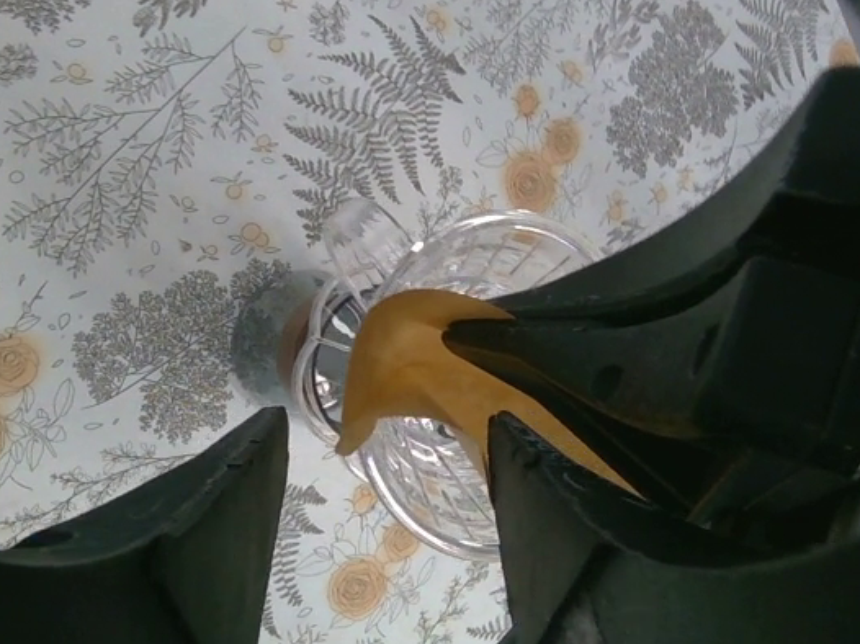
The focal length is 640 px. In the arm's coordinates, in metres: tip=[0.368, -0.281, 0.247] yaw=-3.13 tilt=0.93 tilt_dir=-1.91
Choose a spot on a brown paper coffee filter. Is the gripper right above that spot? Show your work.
Brown paper coffee filter: pixel (403, 373)
Going straight down, the gripper lands at: (339, 407)
Error right in the picture ~ 0.017 m
Error up in the picture ~ 0.010 m
Picture right, in the arm's axes = (cos(yaw), sin(yaw)) = (cos(-3.13), sin(-3.13)) = (-1.000, -0.012)
Picture up, in the arm's axes = (-sin(yaw), cos(yaw)) = (0.012, -1.000)
Move = error right * picture right + error up * picture up = 0.017 * (-1.000, -0.012) + 0.010 * (0.012, -1.000) = (-0.017, -0.010) m
Goal = tip + move = (0.368, -0.281) + (-0.017, -0.010) = (0.351, -0.291) m
Distance to move = sqrt((-0.017)**2 + (-0.010)**2) = 0.01972 m
Lined up (within 0.02 m)? 0.01972 < 0.02, so yes
